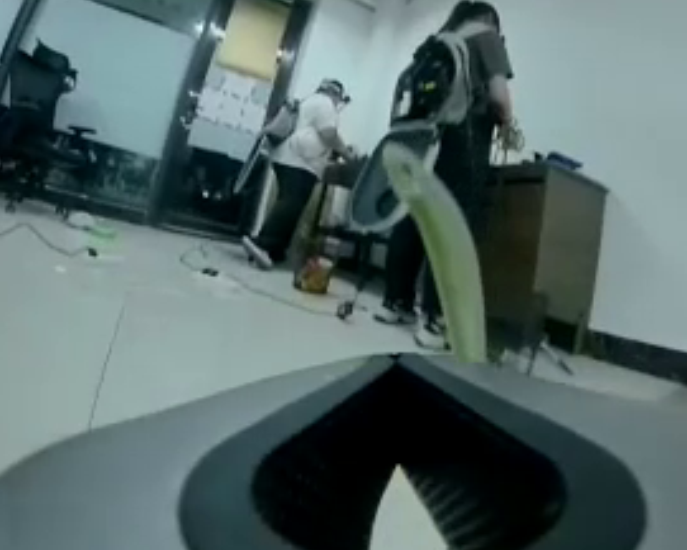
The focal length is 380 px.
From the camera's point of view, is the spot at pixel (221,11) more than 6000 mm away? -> No
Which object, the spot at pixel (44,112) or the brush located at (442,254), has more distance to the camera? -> The spot at pixel (44,112)
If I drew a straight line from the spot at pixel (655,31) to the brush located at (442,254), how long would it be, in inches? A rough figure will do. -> 78 in
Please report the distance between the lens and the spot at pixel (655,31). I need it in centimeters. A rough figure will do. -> 117 cm
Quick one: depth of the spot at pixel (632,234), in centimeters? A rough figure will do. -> 136 cm
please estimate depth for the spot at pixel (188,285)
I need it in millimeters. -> 1528 mm
